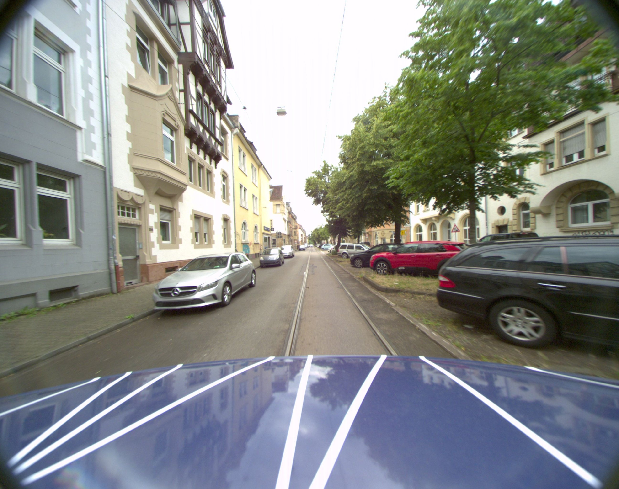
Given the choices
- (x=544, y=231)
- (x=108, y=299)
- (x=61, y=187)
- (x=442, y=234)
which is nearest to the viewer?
(x=61, y=187)

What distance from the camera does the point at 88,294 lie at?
21.2 feet

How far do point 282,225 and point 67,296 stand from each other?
43488mm

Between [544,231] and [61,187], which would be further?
[544,231]

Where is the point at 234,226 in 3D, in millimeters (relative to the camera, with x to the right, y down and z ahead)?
(-6611, -1720, 18815)

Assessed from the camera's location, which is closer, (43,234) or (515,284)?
(515,284)

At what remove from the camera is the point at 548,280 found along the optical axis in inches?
109

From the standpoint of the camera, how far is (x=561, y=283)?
2.70m

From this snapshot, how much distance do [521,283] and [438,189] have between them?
2724 mm

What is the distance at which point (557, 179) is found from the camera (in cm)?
1279

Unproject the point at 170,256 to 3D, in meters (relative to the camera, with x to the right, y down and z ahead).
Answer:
(-6.67, 0.45, 10.32)

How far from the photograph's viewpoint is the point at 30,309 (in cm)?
518

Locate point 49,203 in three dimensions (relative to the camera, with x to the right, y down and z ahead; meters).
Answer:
(-8.28, -1.37, 6.88)

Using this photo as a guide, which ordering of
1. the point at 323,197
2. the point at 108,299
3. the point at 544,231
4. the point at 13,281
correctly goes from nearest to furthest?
the point at 13,281 < the point at 108,299 < the point at 544,231 < the point at 323,197

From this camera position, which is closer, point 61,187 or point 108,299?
point 61,187

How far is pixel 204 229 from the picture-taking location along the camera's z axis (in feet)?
46.2

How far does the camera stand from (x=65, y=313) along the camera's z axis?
5.63 meters

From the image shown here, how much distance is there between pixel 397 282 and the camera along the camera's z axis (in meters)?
7.80

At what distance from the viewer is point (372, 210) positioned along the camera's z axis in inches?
485

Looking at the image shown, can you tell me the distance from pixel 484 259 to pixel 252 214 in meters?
23.6

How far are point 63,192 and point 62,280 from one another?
3018 mm

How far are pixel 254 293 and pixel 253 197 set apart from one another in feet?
65.8

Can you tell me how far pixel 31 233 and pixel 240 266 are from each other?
500cm
